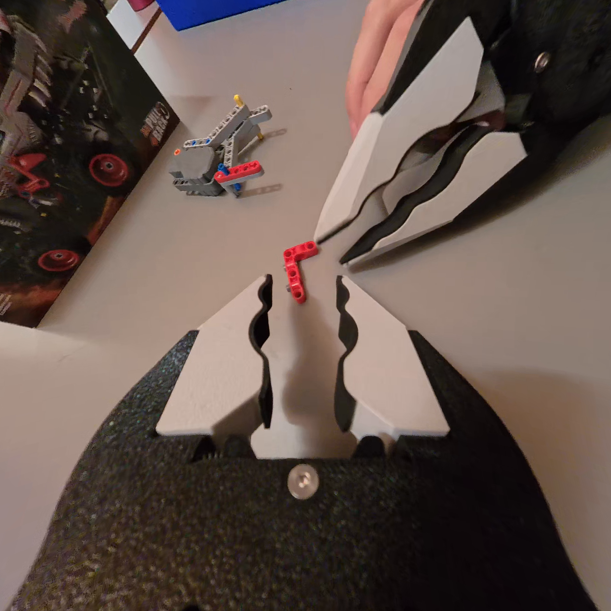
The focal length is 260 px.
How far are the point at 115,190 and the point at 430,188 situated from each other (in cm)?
28.8

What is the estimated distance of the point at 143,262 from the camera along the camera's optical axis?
0.227m

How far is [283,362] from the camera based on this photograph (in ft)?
0.523

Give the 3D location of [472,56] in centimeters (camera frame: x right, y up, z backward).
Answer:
(6.5, 9.7, -10.0)

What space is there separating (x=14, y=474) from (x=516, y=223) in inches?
14.79

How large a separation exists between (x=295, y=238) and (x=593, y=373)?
175 mm

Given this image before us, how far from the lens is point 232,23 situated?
1.109ft

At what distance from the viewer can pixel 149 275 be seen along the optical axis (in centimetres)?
21.9

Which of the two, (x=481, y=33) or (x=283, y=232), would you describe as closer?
(x=481, y=33)

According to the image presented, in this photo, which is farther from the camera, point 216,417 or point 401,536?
point 216,417

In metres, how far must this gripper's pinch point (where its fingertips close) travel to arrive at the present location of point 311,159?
0.122

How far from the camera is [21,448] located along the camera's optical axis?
0.192 meters

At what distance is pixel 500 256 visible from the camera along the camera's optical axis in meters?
0.145

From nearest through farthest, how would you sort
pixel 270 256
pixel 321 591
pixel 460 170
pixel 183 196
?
pixel 321 591 < pixel 460 170 < pixel 270 256 < pixel 183 196

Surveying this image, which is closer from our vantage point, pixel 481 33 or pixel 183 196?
pixel 481 33

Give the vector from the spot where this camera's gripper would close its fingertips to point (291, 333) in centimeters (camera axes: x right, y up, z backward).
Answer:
(-0.9, -3.2, -1.2)

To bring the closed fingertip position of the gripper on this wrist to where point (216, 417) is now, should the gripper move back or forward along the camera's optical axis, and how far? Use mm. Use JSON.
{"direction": "back", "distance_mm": 87}

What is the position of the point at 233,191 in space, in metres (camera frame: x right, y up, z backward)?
(-0.060, 0.096, -0.215)

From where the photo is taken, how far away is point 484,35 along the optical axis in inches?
3.83

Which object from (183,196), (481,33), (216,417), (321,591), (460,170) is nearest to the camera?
(321,591)

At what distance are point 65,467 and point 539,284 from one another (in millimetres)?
315

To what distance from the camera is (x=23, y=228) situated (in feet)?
0.683

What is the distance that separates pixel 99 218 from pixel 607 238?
38.1 cm

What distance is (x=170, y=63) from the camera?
347 millimetres

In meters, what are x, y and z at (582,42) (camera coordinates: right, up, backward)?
(0.107, 0.101, -0.099)

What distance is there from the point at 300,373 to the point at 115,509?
110 mm

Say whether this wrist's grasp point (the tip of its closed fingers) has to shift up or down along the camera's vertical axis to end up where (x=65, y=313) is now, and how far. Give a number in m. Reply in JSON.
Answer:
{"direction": "down", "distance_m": 0.021}
